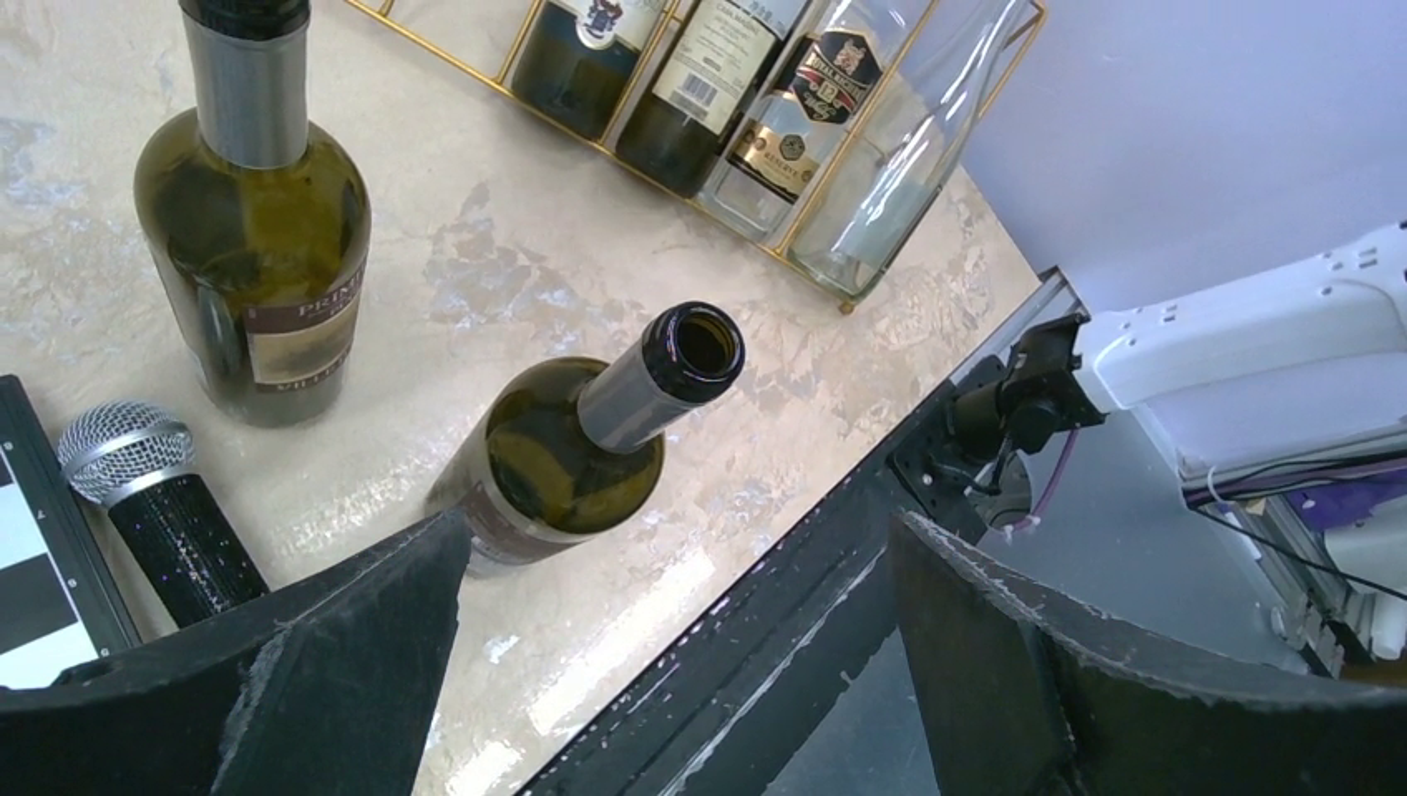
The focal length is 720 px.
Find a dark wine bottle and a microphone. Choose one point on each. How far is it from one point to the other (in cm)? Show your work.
Dark wine bottle: pixel (715, 95), depth ≈ 50.7 cm
Microphone: pixel (125, 446), depth ≈ 32.4 cm
Difference in the image plane ≈ 36.3 cm
Depth difference = 50.7 - 32.4 = 18.3 cm
Total distance = √(difference in the image plane² + depth difference²) = √(36.3² + 18.3²) = 40.7 cm
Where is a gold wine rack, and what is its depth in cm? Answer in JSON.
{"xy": [1022, 37], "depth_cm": 56.9}
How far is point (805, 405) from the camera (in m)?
0.593
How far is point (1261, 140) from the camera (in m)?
0.642
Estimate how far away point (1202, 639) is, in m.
0.747
